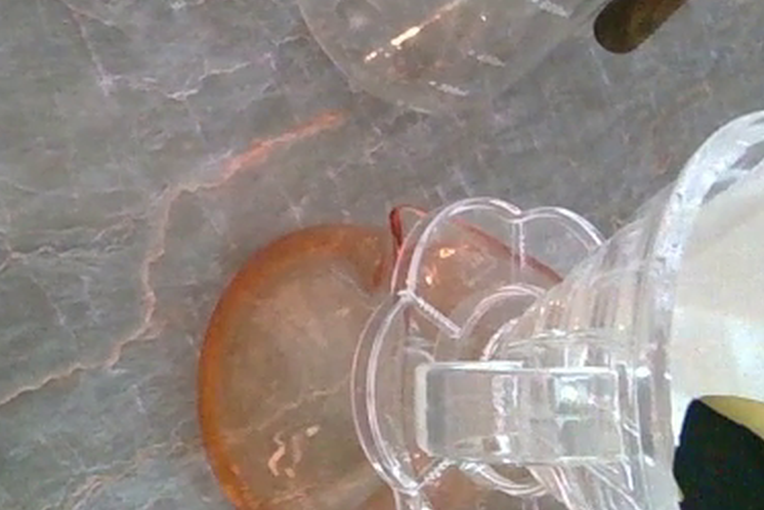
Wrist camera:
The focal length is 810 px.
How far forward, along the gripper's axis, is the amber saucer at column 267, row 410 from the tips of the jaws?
0.128 m
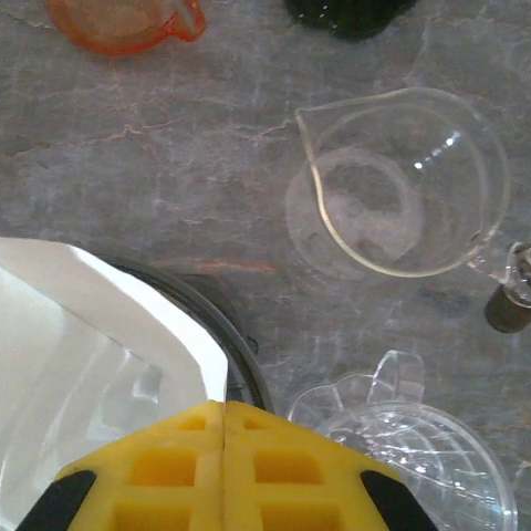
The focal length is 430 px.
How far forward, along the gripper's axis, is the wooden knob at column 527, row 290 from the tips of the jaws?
0.081 m
